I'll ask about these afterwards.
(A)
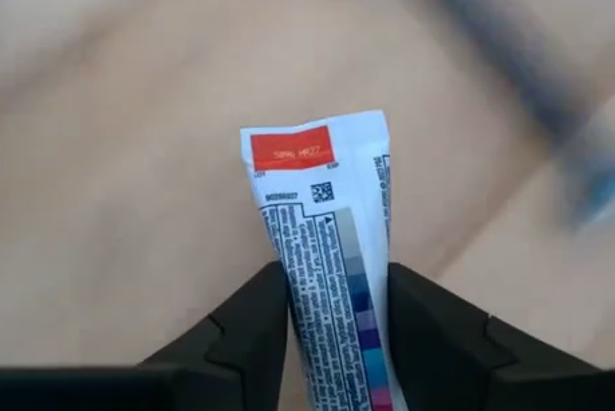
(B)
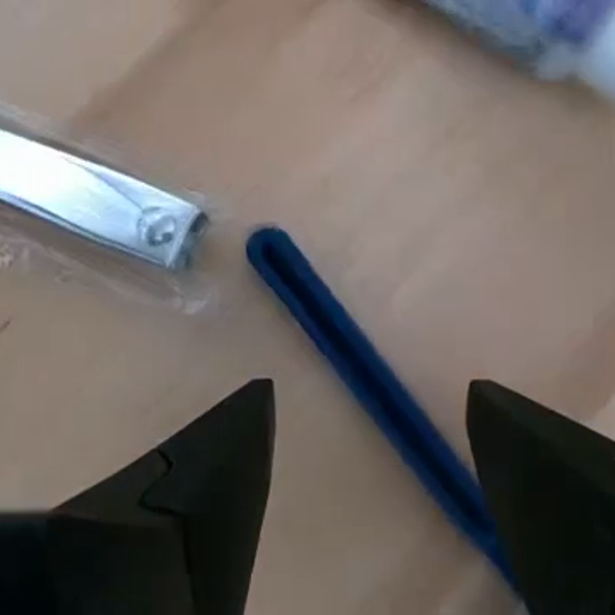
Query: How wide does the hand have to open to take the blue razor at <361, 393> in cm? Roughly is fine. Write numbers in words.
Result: One centimetre
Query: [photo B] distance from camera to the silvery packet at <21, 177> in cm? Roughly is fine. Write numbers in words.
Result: Eleven centimetres
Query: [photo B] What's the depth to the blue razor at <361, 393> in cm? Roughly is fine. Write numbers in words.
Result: Twelve centimetres
